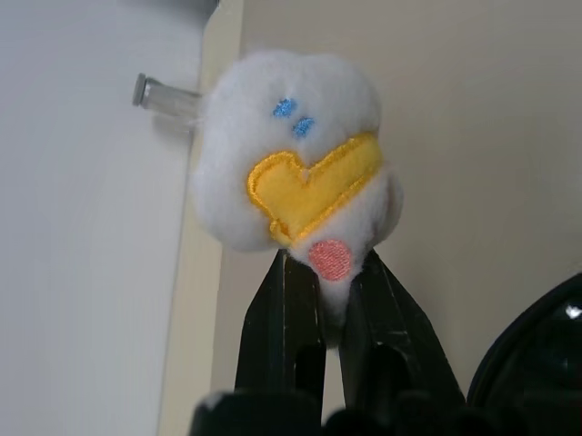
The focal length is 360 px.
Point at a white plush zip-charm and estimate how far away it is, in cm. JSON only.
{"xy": [296, 163], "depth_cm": 7.2}
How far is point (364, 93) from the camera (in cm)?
7.8
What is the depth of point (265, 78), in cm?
7.3
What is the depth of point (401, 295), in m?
0.07
